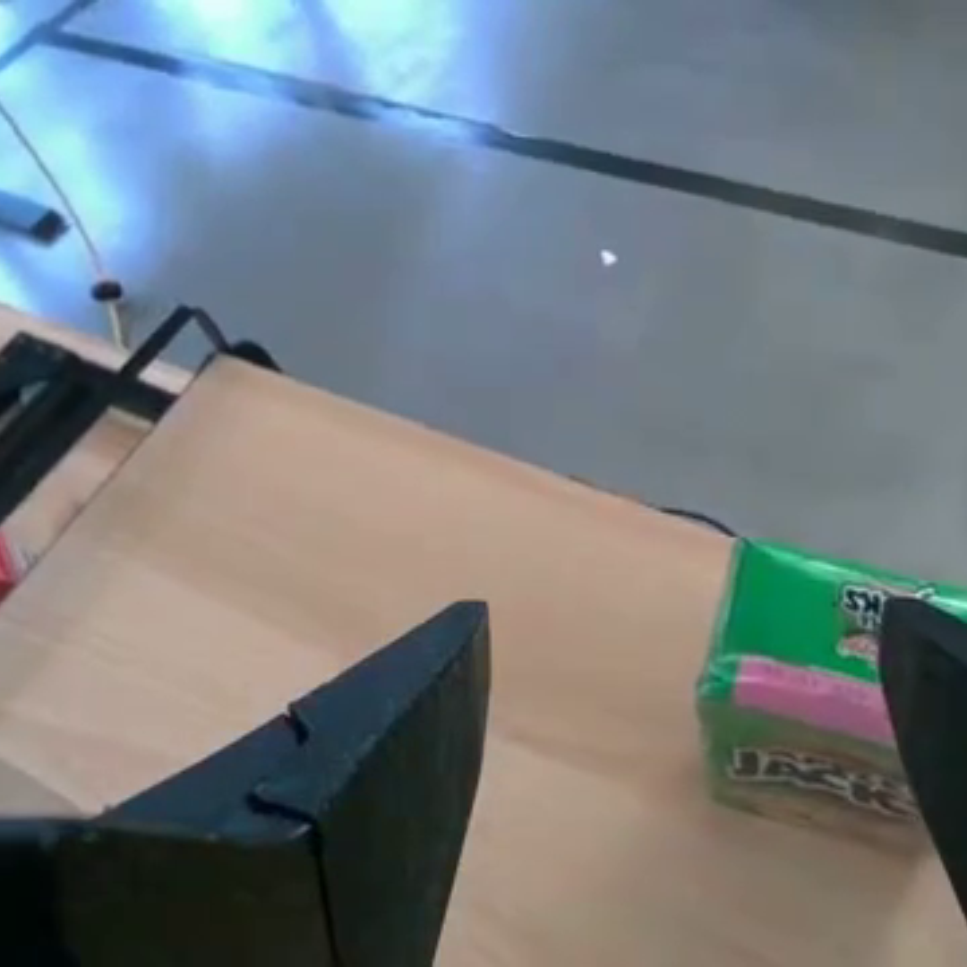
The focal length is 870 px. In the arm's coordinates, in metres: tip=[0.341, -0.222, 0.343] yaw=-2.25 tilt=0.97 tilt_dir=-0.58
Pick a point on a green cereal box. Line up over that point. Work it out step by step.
Green cereal box: at (801, 761)
Spot straight below the gripper: (738, 907)
Gap right in the picture ≈ 0.018 m
Gap up in the picture ≈ 0.020 m
Picture right, in the arm's axes = (cos(yaw), sin(yaw)) = (cos(-2.25), sin(-2.25)) = (-0.628, -0.778)
Picture up, in the arm's axes = (-sin(yaw), cos(yaw)) = (0.778, -0.628)
Move = gap right × picture right + gap up × picture up = 0.018 × (-0.628, -0.778) + 0.020 × (0.778, -0.628) = (0.004, -0.027) m
Goal = tip + move = (0.341, -0.222) + (0.004, -0.027) = (0.345, -0.249) m
Length of the move = √(0.004² + (-0.027)²) = 0.027 m
Lined up already (within 0.02 m)? 0.027 ≥ 0.02, so no
